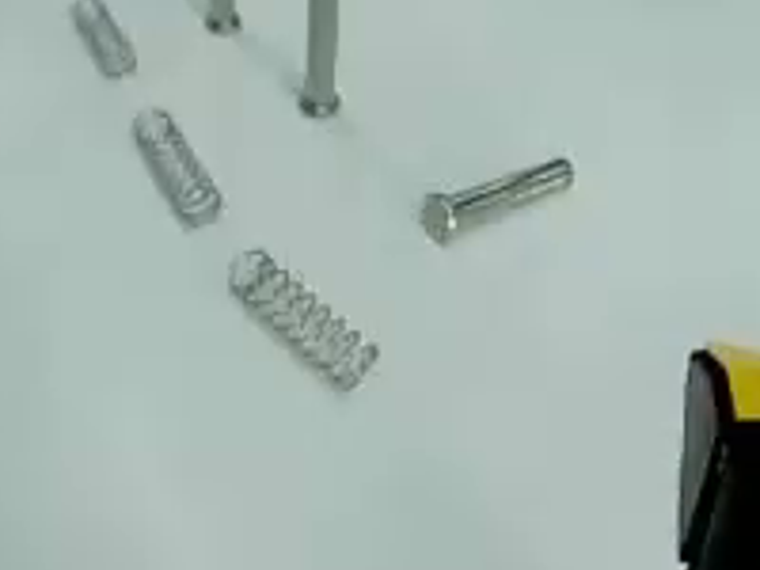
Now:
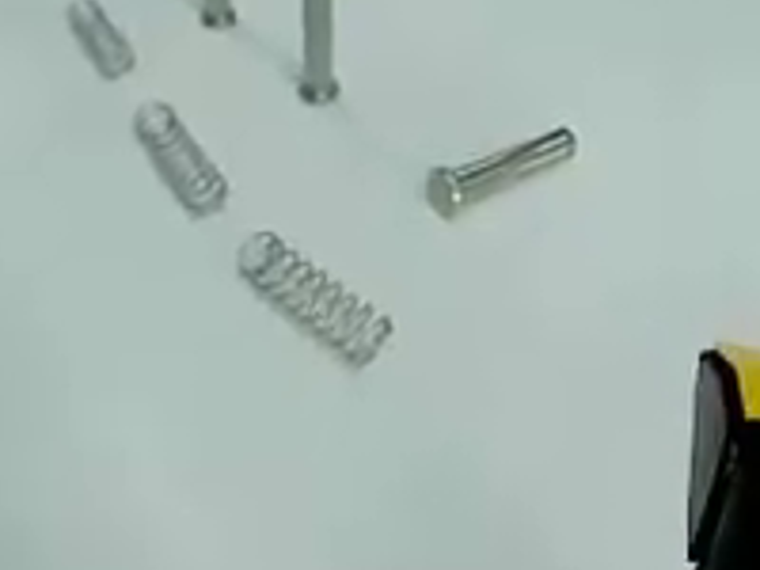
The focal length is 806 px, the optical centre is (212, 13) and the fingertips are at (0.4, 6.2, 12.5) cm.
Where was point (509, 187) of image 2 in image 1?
[504, 215]
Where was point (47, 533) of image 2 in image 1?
[29, 543]
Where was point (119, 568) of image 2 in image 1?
out of view
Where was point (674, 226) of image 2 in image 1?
[671, 255]
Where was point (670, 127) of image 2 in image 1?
[672, 154]
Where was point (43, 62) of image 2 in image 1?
[46, 59]
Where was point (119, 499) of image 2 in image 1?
[102, 513]
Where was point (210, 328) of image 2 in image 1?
[201, 342]
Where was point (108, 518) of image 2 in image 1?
[90, 531]
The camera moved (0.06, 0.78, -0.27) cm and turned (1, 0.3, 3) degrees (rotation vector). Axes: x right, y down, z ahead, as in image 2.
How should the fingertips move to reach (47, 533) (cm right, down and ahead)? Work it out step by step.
In image 1: (29, 543)
Lens distortion: too large to triangulate
Depth by eye: about 16.7 cm
Right of the camera: about -4.1 cm
Down from the camera: about 13.0 cm
Offset = (right, down, depth) - fingertips = (-4.1, 13.0, 16.7) - (0.4, 6.2, 12.5) = (-4.5, 6.8, 4.2) cm
Would closing now pinch that exact spot? no
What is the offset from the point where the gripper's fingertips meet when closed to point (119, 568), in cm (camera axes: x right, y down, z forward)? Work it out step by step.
In image 1: out of view, so can't triangulate
Depth by eye: about 15.9 cm
Right of the camera: about -2.2 cm
Down from the camera: about 13.3 cm
Offset = (right, down, depth) - fingertips = (-2.2, 13.3, 15.9) - (0.4, 6.2, 12.5) = (-2.6, 7.1, 3.4) cm
Would closing now pinch that exact spot? no
